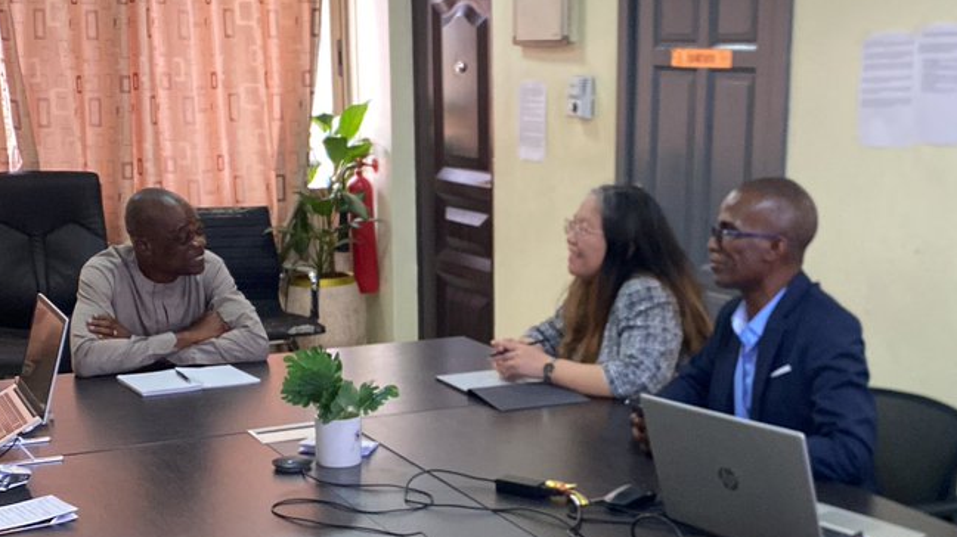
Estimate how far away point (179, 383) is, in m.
3.391
